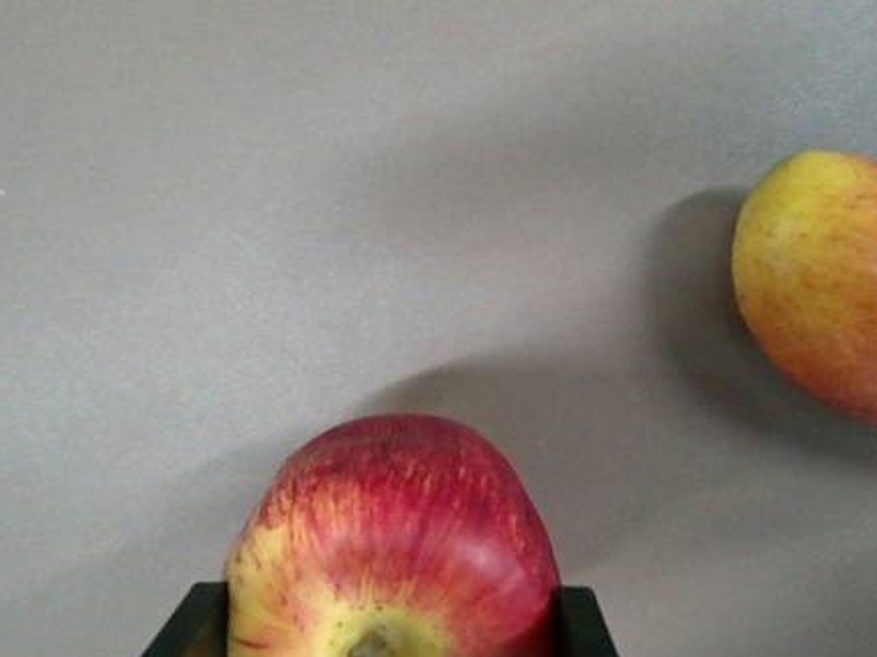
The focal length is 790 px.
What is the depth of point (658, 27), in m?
0.21
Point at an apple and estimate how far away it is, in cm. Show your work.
Pixel: (390, 572)
Endpoints: (230, 601), (551, 601)
Size in pixels = 551 − 230 = 321 px
Physical size ≈ 6.1 cm
Depth = focal length × physical size ÷ size in pixels = 790 × 6.1 ÷ 321 = 15.0 cm
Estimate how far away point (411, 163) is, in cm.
22.1
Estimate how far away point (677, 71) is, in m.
0.21
